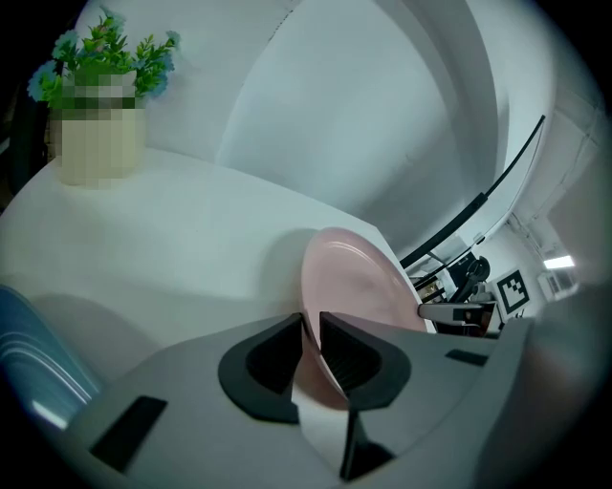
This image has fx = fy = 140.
Which is the more faraway one, the spot at pixel 301,200 or the spot at pixel 357,272? -> the spot at pixel 301,200
Who's closer to the camera, the spot at pixel 243,223 or the spot at pixel 262,118? -> the spot at pixel 243,223
Camera-to-spot at pixel 266,311 range? [centimeters] Round it. -> 12 cm
What's the distance to the spot at pixel 210,177 from the camera position? [centimeters] Round it. -> 18 cm
The spot at pixel 369,280 — depth? [centimeters] Round it. -> 21 cm
